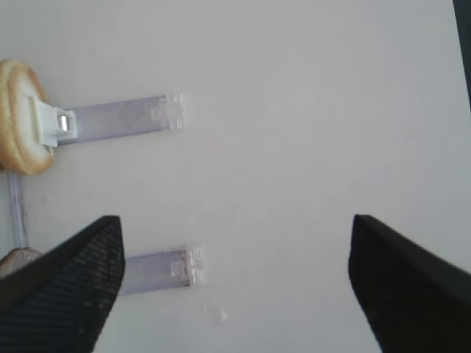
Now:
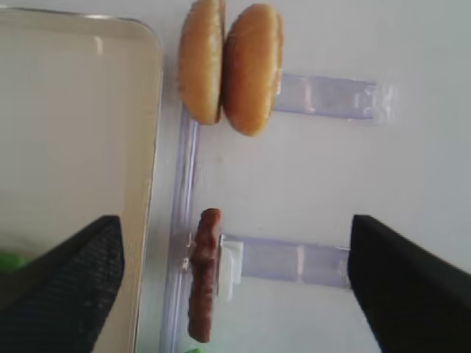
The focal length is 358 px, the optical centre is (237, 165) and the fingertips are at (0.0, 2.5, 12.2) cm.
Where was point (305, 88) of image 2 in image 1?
[104, 116]
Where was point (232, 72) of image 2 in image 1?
out of view
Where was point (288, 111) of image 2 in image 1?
[93, 139]
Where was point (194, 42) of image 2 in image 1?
out of view
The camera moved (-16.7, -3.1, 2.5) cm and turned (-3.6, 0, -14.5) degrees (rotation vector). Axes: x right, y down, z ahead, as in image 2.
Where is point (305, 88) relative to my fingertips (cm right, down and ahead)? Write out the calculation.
Match in image 1: (104, 116)
Lens distortion: small
Without the rotation = (104, 116) rotated by (3.6, 0, 14.5) degrees = (122, 61)
Shift in x = 122 − 305 = -183 px
Pixels from centre = 122 − 237 = -115 px
Depth = (focal length × move right − pixels from centre × move ahead) ÷ shift = (358 × (-16.7) − (-115) × 2.5) ÷ (-183) = (-5978.6 − (-287.5)) ÷ (-183) = -5691.1 ÷ (-183) = 31.1 cm
Right of the camera = (x − centre x) × depth ÷ focal length = (305 − 237) × 31.1 ÷ 358 = 5.9 cm
Down from the camera = (y − centre y) × depth ÷ focal length = (88 − 165) × 31.1 ÷ 358 = -6.7 cm
From the fingertips = (right, down, depth) − fingertips = (5.9, -6.7, 31.1) − (0.0, 2.5, 12.2) = (5.9, -9.2, 18.9) cm
Between the fingers? no
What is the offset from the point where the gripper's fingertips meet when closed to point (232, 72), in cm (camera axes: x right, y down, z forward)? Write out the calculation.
Match in image 1: out of view, so can't triangulate
Estimated depth ≈ 23.1 cm
Right of the camera = (x − centre x) × depth ÷ focal length = (232 − 237) × 23.1 ÷ 358 = -0.3 cm
Down from the camera = (y − centre y) × depth ÷ focal length = (72 − 165) × 23.1 ÷ 358 = -6.0 cm
From the fingertips = (right, down, depth) − fingertips = (-0.3, -6.0, 23.1) − (0.0, 2.5, 12.2) = (-0.3, -8.5, 10.9) cm
Between the fingers? no
